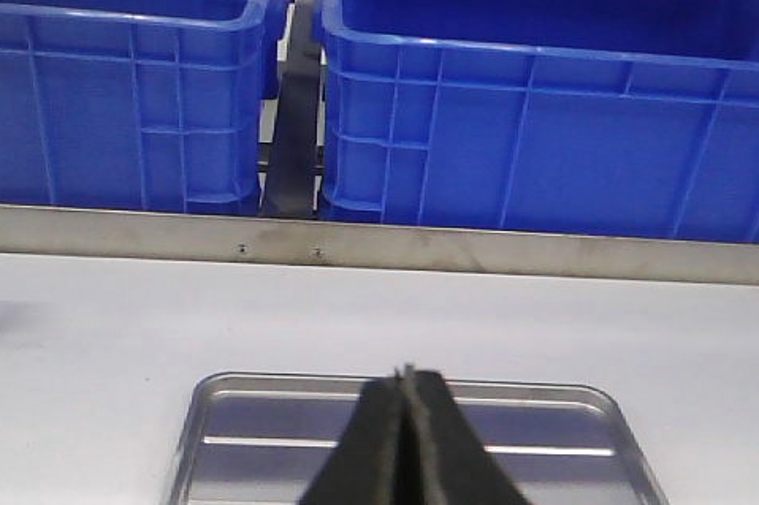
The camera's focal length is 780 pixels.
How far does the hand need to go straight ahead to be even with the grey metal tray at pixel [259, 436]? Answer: around 9.6 inches
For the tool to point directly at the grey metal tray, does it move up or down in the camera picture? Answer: down
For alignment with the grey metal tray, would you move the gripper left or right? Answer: left
